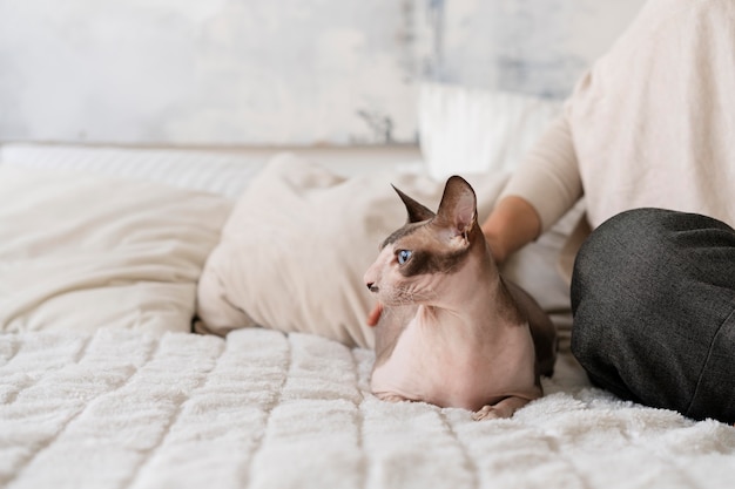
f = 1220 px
- the sphynx cat at pixel (x=453, y=317) camera range: 1.38 metres
- the white pillow at pixel (x=311, y=249) depth from viewpoint: 1.76 metres
- Distance (the surface at (x=337, y=287), the white pillow at pixel (x=311, y=249)): 0.08 metres
- nearer of the surface at (x=470, y=403) and the surface at (x=121, y=248): the surface at (x=470, y=403)
- dist the surface at (x=121, y=248) to the sphynx cat at pixel (x=453, y=317): 0.69 metres
- Distance (the surface at (x=470, y=403), the surface at (x=120, y=285)): 0.63 metres
- the surface at (x=337, y=287) depth estimate: 1.72 metres
- the surface at (x=120, y=285) depth (from camera): 1.79 metres
